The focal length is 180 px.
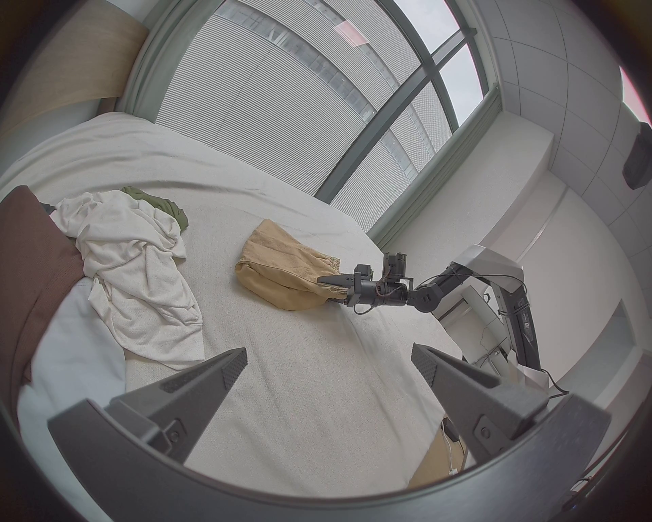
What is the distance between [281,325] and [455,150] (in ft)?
7.459

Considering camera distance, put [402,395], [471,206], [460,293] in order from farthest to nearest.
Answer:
[460,293]
[471,206]
[402,395]

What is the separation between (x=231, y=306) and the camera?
0.268 m

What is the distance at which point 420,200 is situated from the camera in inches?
69.69

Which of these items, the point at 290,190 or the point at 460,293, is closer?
the point at 290,190

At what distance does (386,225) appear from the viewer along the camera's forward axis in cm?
184.3

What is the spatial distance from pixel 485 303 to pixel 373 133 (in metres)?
2.202

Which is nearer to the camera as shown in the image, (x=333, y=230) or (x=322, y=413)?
(x=322, y=413)

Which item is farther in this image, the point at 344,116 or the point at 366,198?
the point at 366,198

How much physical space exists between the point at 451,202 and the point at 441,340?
1.635 metres

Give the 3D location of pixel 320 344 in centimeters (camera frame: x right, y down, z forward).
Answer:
(-0.8, 16.5, 32.8)

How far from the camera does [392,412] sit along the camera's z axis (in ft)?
0.926

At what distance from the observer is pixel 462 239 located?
5.185ft

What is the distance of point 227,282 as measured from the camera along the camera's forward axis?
295mm

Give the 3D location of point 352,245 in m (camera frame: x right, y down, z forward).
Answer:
(0.148, -0.084, 0.943)

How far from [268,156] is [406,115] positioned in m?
1.209

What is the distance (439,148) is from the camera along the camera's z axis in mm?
1514

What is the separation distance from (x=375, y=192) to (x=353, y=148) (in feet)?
1.653

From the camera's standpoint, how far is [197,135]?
760mm

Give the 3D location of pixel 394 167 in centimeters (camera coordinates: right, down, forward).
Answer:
(66.1, -89.4, 149.9)

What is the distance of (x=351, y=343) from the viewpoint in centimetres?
38.2

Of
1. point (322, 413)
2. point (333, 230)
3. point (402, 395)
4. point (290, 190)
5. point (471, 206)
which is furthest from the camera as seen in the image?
point (471, 206)

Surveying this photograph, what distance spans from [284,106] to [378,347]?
1.363 m
